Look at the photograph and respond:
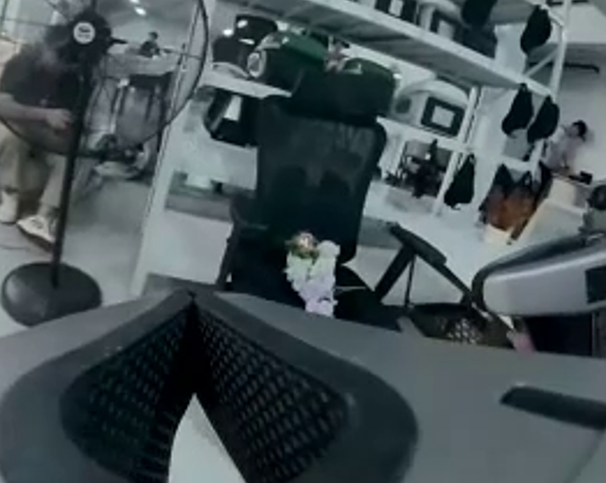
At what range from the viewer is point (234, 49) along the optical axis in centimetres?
187.6

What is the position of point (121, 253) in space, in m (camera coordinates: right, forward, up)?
(-0.942, 1.743, -0.106)

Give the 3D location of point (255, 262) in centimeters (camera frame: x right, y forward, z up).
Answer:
(-16.1, 126.0, -7.5)

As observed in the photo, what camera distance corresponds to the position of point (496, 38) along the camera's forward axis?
175.2 centimetres

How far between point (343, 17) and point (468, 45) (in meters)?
0.766

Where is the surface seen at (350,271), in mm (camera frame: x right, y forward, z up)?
(180, 1428, -115)

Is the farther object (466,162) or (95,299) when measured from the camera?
(466,162)

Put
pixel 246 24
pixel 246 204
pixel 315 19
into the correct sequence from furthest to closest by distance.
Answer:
pixel 246 24, pixel 315 19, pixel 246 204

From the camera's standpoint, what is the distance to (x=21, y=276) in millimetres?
1212

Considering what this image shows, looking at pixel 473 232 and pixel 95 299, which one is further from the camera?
pixel 473 232

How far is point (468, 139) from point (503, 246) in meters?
1.107

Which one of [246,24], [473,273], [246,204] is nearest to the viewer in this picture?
[246,204]

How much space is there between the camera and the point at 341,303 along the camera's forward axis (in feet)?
3.925

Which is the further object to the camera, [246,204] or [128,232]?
[128,232]

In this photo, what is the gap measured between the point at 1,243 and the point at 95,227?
56.7 centimetres

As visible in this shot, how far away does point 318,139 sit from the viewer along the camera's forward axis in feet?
4.272

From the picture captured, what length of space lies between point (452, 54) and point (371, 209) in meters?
0.826

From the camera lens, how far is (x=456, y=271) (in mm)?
1253

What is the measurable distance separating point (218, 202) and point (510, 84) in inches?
72.65

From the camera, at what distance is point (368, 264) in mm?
2403

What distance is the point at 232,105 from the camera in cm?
203.2

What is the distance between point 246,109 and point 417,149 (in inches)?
60.03

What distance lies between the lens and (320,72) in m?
1.228
